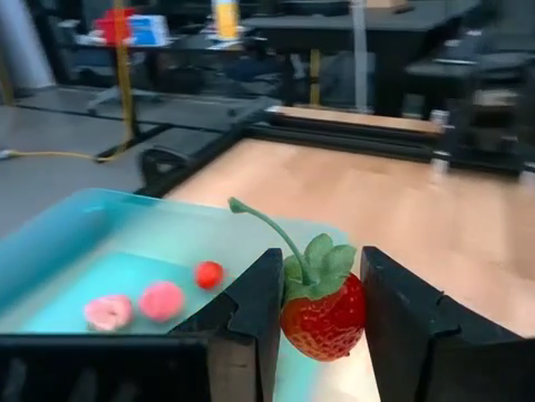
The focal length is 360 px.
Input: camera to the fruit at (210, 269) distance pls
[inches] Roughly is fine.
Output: Roughly 12 in.
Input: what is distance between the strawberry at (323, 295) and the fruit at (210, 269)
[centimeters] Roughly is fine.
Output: Somewhere around 24 cm.
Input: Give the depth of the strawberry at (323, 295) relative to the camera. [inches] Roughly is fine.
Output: That's 4 in.
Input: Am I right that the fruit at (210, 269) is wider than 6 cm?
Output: nope
